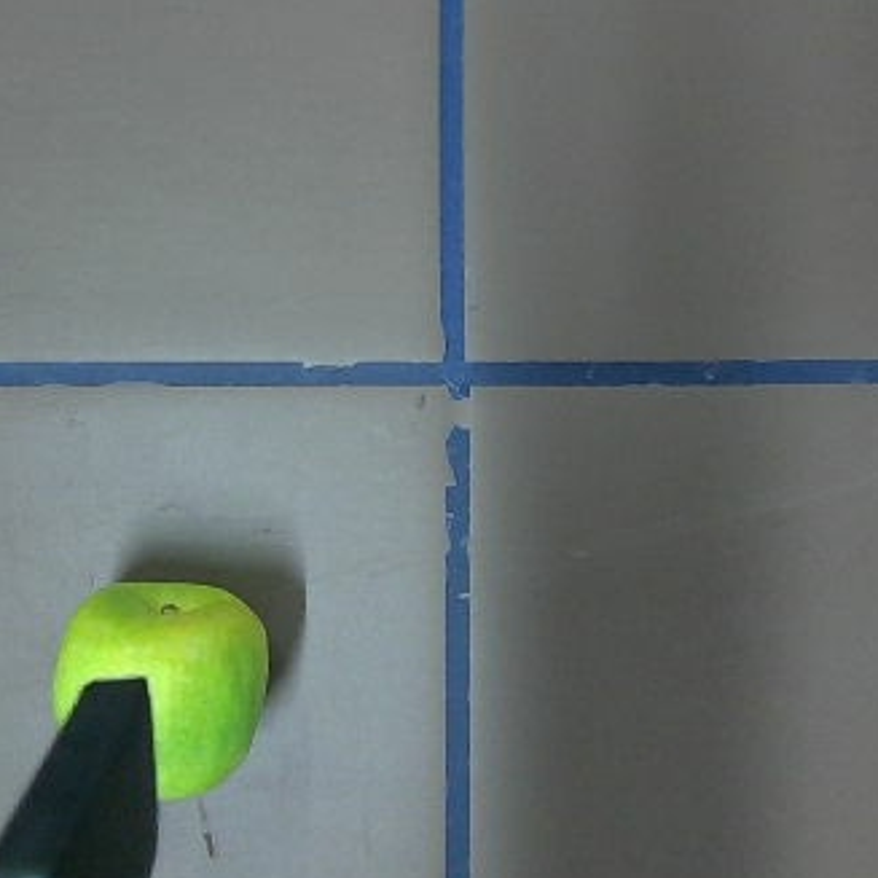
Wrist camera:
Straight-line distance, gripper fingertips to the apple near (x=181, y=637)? 320 mm.
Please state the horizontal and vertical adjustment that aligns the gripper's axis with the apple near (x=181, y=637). Left: 105 mm, then down: 114 mm.
